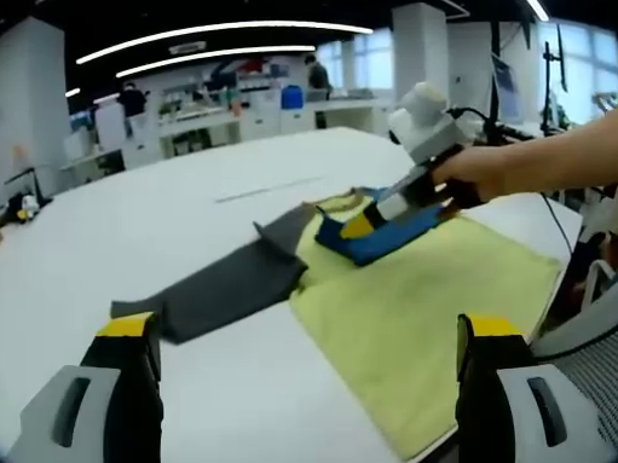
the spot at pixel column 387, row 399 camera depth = 0.185 metres
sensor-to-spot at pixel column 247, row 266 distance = 0.351 metres
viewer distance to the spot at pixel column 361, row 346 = 0.243 metres
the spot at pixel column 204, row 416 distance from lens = 0.177 metres
